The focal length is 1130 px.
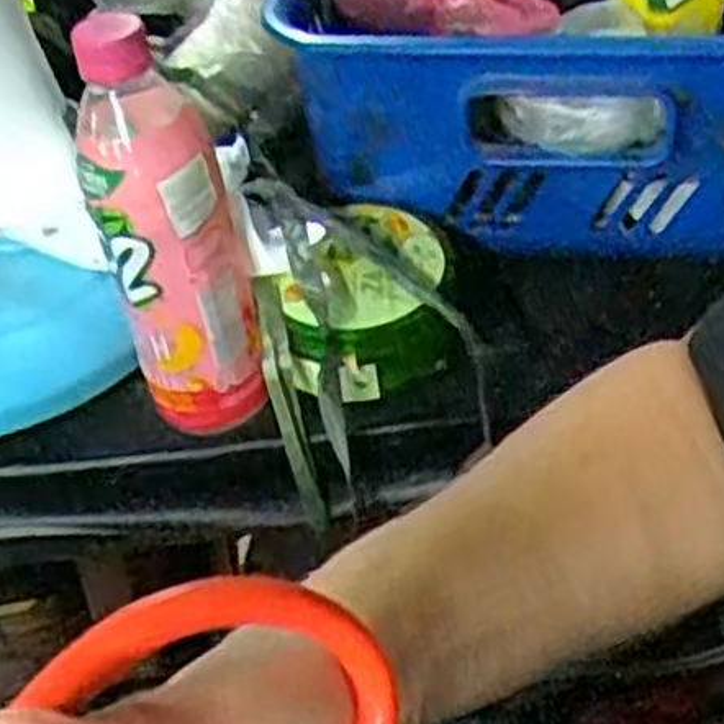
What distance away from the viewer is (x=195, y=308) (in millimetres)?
538

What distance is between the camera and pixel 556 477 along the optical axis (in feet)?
1.11

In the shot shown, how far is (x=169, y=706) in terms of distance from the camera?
8.48 inches

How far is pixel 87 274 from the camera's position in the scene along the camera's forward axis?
61.6 cm

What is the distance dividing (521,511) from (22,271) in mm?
381

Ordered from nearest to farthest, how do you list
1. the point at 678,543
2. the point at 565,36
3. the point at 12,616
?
the point at 678,543
the point at 565,36
the point at 12,616

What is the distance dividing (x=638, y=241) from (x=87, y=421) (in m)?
0.31

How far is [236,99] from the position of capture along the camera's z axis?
2.249ft

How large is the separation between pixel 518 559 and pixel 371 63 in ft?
1.05

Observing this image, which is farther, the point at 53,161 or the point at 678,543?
the point at 53,161

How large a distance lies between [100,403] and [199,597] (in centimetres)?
40.5

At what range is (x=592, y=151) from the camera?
55.1 centimetres

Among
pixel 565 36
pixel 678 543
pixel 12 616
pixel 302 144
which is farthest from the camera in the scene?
pixel 12 616

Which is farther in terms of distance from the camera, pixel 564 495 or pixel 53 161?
pixel 53 161

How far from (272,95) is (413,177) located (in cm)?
14.1

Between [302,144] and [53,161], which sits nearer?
[53,161]

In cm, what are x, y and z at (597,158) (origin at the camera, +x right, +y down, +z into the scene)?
(11.8, -10.2, 55.8)

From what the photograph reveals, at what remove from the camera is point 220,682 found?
22.9 cm

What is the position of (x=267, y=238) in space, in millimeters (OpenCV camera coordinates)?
(-50, -66, 610)

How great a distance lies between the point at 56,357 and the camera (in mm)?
588

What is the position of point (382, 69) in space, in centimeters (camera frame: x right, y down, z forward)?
(1.0, -14.6, 56.2)

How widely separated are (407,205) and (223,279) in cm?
12.3

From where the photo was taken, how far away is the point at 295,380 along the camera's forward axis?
1.901ft
